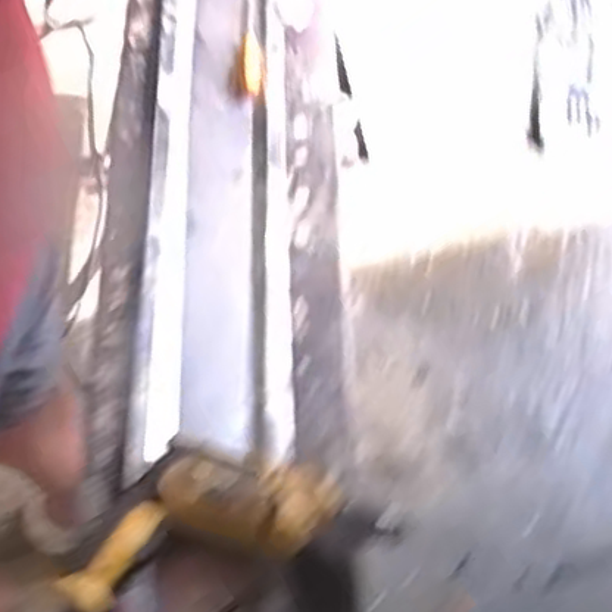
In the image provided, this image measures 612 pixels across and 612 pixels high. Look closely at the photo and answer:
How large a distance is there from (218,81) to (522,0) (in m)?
1.049

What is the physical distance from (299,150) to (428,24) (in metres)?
1.063

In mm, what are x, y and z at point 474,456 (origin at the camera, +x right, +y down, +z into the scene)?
(263, 237, 1454)

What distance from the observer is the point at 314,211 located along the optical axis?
1032 mm

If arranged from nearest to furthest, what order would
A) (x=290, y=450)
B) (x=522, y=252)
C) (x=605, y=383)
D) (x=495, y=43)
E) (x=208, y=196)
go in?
(x=290, y=450) → (x=208, y=196) → (x=605, y=383) → (x=522, y=252) → (x=495, y=43)

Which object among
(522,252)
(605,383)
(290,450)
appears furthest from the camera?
(522,252)

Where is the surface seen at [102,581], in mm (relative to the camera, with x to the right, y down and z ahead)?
(-173, 234, 766)

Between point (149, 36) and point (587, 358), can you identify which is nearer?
point (149, 36)

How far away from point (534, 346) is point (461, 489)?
0.271m

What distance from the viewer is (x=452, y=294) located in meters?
1.574

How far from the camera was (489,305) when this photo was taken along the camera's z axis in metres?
1.538

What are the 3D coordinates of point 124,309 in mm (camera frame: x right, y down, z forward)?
(-189, 4, 955)

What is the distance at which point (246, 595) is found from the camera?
812mm

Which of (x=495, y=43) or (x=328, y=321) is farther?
(x=495, y=43)

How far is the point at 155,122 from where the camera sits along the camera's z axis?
1.078 m

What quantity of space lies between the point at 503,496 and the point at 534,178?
605mm

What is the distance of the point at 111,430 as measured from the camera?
0.891 m

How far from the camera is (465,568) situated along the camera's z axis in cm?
135.4

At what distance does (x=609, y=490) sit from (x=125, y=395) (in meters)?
0.829

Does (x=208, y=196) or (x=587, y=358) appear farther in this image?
(x=587, y=358)

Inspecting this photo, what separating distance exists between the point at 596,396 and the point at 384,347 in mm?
338

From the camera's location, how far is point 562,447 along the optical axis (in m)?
1.444

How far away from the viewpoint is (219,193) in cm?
105.0
